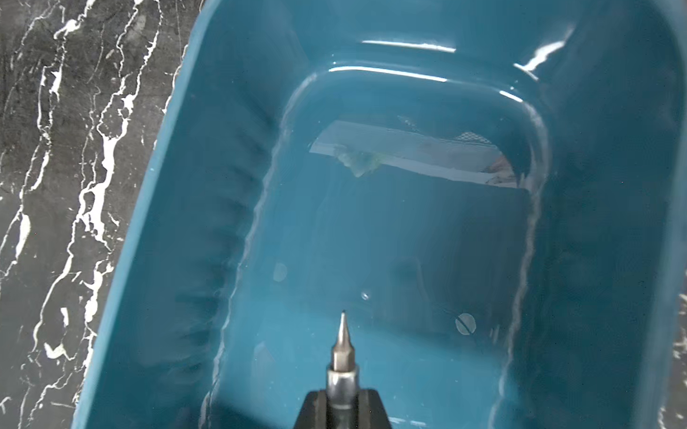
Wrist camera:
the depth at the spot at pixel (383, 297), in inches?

6.2 in or so.

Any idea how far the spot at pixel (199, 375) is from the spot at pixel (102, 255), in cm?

It comes to 10.3 cm.

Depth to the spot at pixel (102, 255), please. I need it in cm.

Approximately 19.8 cm.

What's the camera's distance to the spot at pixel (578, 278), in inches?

The camera is 4.5 in from the spot at pixel (578, 278).

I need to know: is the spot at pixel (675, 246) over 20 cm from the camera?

No.

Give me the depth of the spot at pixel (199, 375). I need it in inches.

The depth is 6.2 in.

